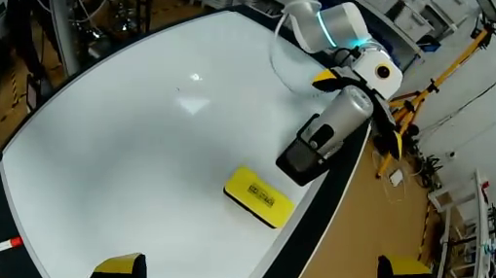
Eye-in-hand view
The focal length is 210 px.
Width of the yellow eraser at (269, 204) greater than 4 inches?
no
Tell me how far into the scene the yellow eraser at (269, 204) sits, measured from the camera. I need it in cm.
about 31.7 centimetres
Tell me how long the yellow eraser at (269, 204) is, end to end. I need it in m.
about 0.110 metres
